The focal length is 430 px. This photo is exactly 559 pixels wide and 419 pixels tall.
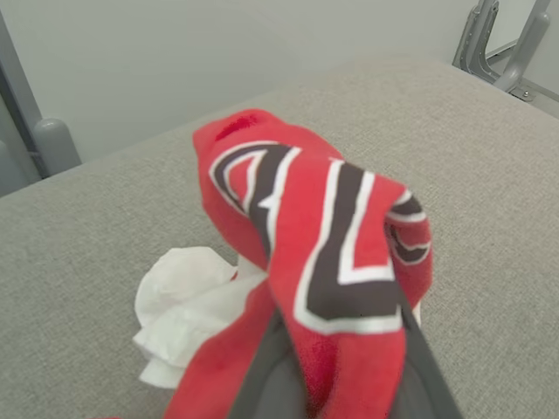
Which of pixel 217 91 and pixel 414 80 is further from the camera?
pixel 217 91

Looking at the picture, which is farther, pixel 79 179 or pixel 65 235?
pixel 79 179

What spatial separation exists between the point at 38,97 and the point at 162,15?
0.184m

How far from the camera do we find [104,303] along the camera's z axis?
264 mm

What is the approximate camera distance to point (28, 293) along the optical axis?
27.2 cm

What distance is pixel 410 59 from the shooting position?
1.738 ft

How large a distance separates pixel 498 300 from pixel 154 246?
0.752ft

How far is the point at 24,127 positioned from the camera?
59.2 cm

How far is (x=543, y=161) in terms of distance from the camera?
381 mm

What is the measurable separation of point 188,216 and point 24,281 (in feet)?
0.336

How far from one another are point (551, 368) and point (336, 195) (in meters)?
0.233

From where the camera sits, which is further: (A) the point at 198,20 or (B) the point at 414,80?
(A) the point at 198,20

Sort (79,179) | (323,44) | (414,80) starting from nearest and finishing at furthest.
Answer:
(79,179) → (414,80) → (323,44)

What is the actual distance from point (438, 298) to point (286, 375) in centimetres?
22.3

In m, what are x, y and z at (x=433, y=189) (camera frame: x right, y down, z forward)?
(0.125, -0.016, 0.337)

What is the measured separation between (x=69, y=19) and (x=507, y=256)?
21.28 inches

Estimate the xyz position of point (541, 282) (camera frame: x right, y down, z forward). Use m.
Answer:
(0.184, 0.051, 0.276)

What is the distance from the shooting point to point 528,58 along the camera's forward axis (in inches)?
39.44

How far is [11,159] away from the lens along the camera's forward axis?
1.910ft

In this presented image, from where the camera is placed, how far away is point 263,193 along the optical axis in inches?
3.73

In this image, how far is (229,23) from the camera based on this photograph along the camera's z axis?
0.672 meters

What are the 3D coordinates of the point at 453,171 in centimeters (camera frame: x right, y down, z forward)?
(15.0, -3.4, 35.6)

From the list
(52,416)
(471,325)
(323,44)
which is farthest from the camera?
(323,44)
